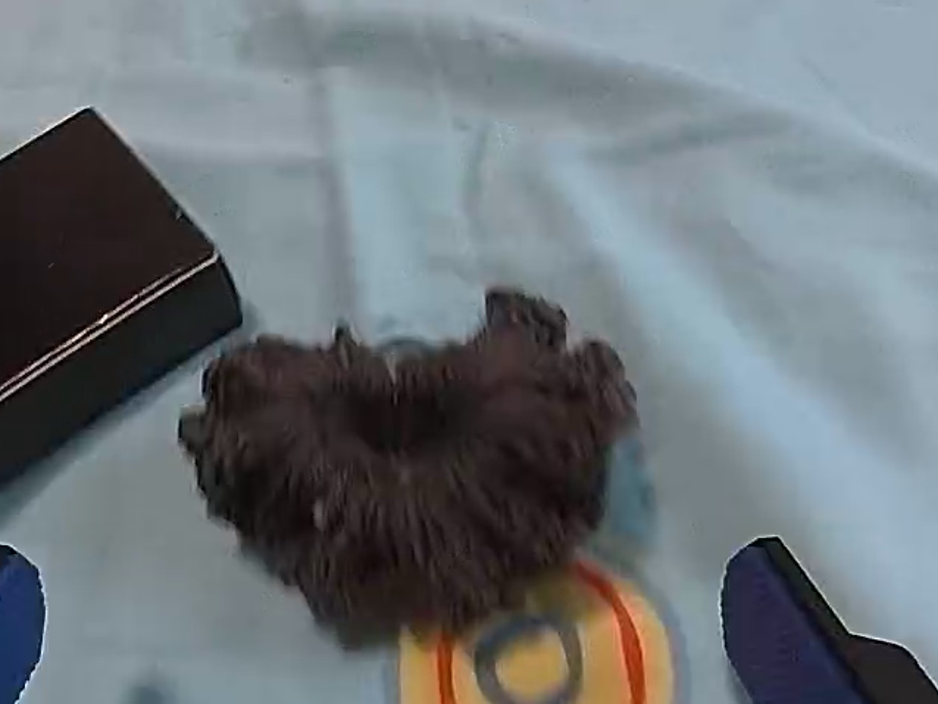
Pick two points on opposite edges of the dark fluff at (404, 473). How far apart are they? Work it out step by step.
Actual span ≈ 6.2 cm
Edge pixels: (208, 513), (632, 428)
Span in the image = √((632 − 208)² + (513 − 428)²) = 432 px
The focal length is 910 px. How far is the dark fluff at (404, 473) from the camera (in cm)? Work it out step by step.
Depth = focal length × actual span ÷ span in the image = 910 × 6.2 ÷ 432 = 13.1 cm
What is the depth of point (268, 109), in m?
0.222
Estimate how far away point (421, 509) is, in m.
0.121
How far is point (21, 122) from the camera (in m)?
0.251
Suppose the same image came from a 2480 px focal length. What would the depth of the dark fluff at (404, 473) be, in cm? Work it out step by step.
Depth = focal length × actual span ÷ span in the image = 2480 × 6.2 ÷ 432 = 35.6 cm
